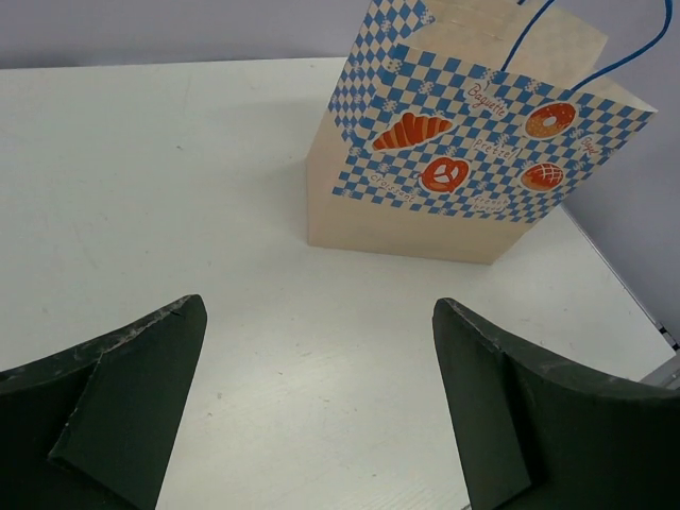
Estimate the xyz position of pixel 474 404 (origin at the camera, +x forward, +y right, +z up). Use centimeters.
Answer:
(10.5, 3.6, -3.7)

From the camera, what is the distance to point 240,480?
38.6 cm

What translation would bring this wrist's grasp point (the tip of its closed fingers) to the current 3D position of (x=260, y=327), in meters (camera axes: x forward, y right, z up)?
(0.316, -0.074, -0.060)

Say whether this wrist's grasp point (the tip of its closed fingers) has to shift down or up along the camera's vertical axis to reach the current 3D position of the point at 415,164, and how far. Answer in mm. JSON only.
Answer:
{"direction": "up", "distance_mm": 113}

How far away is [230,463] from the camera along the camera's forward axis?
0.39 metres

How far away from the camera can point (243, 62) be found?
26.74 inches

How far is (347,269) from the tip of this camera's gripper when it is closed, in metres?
0.39

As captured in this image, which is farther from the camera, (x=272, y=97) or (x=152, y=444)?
(x=272, y=97)

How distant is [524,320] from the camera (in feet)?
1.90

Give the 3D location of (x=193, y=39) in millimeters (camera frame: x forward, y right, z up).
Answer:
(626, -209, 332)

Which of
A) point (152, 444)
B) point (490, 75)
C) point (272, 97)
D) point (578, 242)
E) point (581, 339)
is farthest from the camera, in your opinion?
point (578, 242)

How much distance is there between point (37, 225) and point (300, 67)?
478 mm

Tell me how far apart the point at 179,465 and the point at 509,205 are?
447 mm

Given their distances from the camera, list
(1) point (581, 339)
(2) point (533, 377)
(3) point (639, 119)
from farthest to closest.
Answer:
(1) point (581, 339), (3) point (639, 119), (2) point (533, 377)

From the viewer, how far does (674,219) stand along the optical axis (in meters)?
0.64

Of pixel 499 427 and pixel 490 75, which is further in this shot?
pixel 490 75

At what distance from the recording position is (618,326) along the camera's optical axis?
0.63m

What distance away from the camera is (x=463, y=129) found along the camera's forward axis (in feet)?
1.29

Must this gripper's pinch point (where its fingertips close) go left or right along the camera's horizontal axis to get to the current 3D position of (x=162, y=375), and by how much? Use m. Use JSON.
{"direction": "left", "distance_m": 0.042}

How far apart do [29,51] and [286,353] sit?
1.698ft

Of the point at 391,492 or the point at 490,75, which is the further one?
the point at 391,492

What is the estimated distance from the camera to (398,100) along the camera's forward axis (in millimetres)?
357

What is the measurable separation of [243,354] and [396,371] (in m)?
0.18

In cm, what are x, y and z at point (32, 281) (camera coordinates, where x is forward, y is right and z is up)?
(41.9, -30.4, -2.2)

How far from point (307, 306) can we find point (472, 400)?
394 mm

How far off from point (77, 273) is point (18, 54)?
0.33 m

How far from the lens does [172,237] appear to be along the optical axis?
0.49 m
